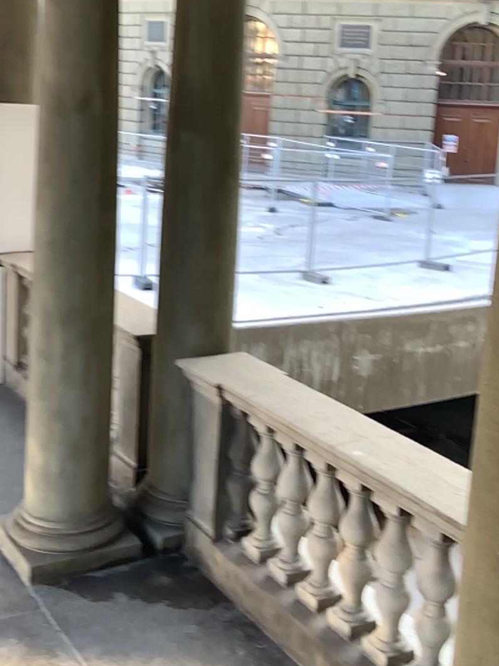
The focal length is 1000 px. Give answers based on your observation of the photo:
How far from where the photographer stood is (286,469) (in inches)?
173

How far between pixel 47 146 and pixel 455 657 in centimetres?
293

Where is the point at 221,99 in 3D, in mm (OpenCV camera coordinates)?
(-137, -1125, 4739)

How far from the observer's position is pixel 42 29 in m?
4.33

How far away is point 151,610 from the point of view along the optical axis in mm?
4543

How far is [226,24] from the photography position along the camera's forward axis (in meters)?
4.66

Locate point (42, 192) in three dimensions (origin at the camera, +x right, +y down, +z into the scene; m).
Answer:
(-0.94, -0.64, 4.49)

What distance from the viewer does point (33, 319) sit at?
184 inches

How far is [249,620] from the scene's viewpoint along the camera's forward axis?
4488 mm

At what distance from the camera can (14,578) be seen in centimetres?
470

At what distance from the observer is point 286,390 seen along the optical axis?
4.46 m

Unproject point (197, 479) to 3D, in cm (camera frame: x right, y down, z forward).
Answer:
(-26, 71, 498)

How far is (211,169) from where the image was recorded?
4827 mm

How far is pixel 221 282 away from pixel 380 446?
143cm
